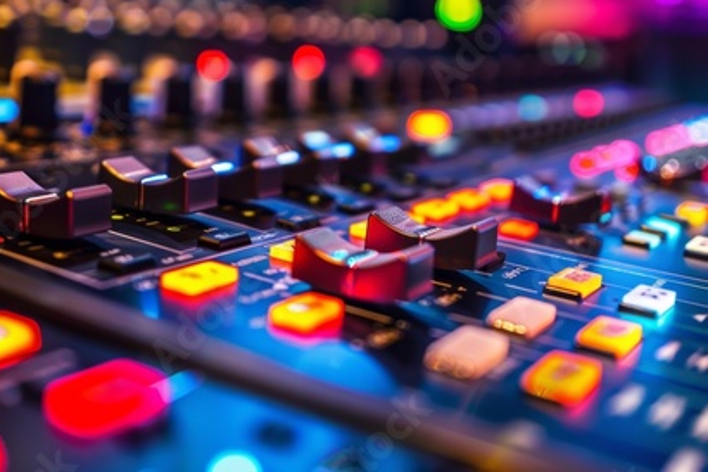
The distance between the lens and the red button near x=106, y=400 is 173 millimeters.
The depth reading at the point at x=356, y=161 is 317 millimeters.
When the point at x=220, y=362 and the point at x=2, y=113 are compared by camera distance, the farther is the point at x=2, y=113.
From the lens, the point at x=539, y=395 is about 180 millimeters away.
